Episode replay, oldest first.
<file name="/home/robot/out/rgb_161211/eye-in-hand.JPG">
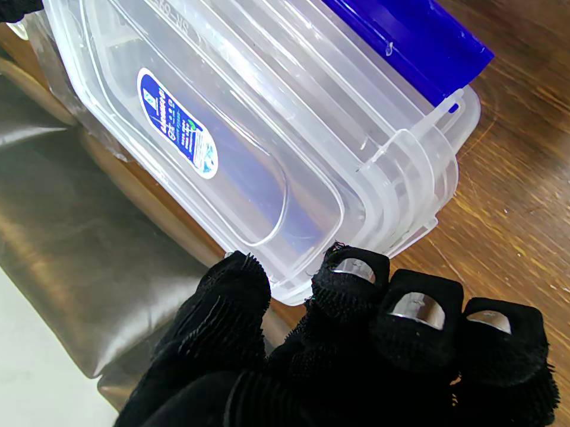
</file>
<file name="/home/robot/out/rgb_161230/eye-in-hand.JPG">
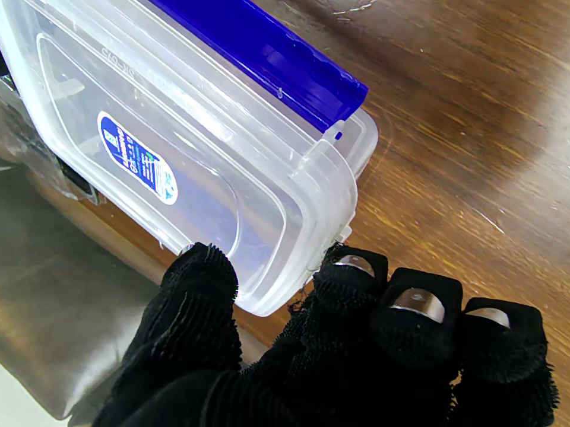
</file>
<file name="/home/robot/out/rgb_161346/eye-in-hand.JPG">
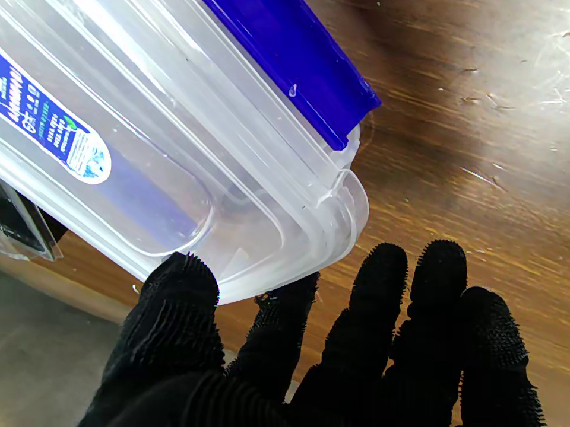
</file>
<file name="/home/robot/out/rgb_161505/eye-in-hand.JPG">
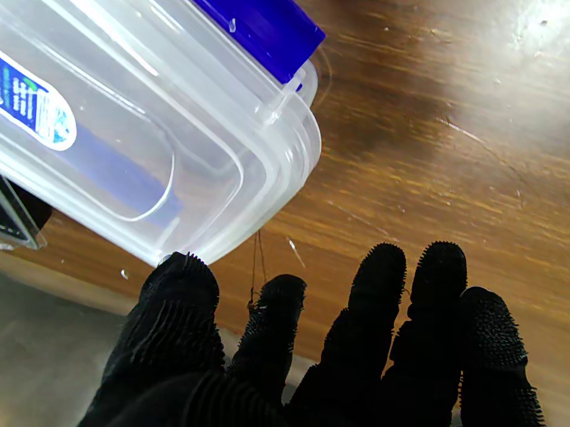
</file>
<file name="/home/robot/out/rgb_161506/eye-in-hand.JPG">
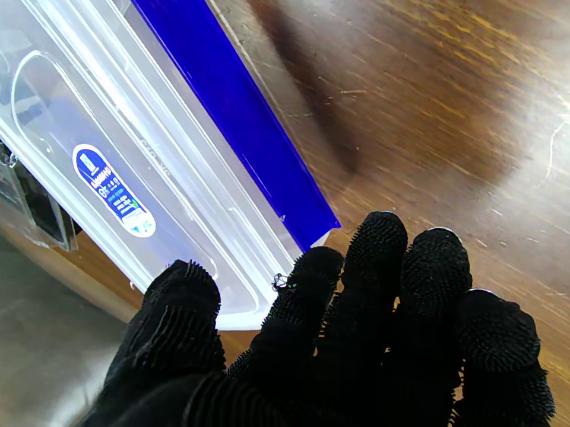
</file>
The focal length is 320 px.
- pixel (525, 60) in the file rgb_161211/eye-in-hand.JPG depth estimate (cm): 11.3
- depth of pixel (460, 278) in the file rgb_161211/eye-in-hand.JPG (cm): 18.6
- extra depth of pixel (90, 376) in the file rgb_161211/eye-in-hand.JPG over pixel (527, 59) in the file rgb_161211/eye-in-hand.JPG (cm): 26.9
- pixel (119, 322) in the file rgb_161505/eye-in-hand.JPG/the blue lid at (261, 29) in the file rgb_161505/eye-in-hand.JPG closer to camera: blue lid at (261, 29) in the file rgb_161505/eye-in-hand.JPG
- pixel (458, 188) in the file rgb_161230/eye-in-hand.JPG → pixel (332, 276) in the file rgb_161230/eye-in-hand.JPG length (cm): 9.1
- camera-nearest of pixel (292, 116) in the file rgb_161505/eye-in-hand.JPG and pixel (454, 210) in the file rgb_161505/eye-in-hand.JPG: pixel (292, 116) in the file rgb_161505/eye-in-hand.JPG
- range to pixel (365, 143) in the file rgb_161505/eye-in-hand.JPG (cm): 17.0
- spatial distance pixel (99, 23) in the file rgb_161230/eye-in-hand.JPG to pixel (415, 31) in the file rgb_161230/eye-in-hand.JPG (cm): 11.9
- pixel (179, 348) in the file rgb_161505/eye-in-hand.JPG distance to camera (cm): 8.2
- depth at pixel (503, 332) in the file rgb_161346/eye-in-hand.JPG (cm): 8.8
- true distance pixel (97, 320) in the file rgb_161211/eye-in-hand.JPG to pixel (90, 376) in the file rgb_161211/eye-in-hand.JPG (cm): 6.6
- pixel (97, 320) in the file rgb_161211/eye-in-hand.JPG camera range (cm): 41.7
